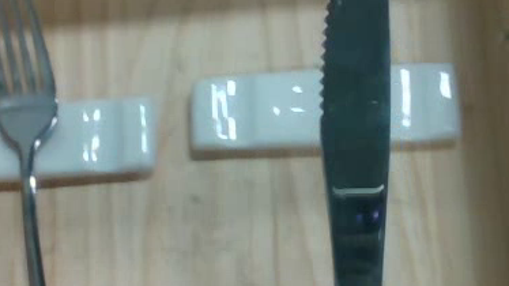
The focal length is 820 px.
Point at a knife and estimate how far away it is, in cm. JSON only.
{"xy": [355, 100], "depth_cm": 17.0}
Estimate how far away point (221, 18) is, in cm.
35.7
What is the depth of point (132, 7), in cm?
36.2
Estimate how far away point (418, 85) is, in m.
0.337
